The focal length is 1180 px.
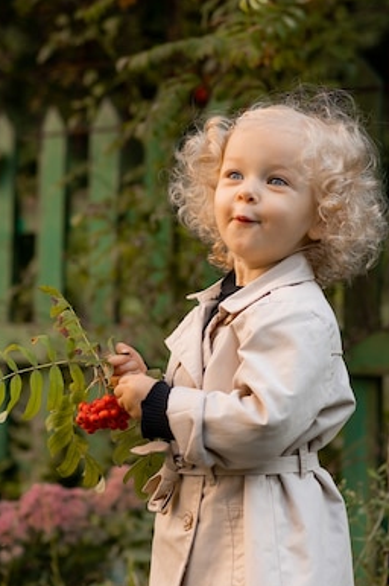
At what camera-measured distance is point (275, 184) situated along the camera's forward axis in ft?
7.29

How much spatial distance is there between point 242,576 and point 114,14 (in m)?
3.15

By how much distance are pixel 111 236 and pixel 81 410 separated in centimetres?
227

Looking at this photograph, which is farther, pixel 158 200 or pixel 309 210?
pixel 158 200

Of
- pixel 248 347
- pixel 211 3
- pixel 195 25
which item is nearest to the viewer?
pixel 248 347

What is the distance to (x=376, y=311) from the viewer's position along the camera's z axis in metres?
3.77

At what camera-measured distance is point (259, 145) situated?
2222 millimetres

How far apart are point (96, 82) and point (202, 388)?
296cm

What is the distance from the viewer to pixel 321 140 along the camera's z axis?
2.25 meters

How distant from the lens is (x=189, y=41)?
140 inches

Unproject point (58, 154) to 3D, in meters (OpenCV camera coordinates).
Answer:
(-0.52, -0.52, 4.47)

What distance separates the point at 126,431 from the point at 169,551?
9.5 inches

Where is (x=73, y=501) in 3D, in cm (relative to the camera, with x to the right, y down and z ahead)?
(-39, 67, 381)

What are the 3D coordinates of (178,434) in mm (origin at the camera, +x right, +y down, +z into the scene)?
(-28, 250, 2103)

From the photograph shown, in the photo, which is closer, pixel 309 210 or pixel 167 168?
pixel 309 210

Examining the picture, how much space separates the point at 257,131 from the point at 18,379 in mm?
646

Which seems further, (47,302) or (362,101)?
(47,302)

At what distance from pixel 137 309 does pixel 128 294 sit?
301 millimetres

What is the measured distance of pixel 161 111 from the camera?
3716mm

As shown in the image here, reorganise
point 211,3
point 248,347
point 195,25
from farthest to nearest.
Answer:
point 195,25 → point 211,3 → point 248,347

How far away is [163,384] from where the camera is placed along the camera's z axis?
214 cm

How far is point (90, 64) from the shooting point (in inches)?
190

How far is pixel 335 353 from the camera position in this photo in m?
2.25
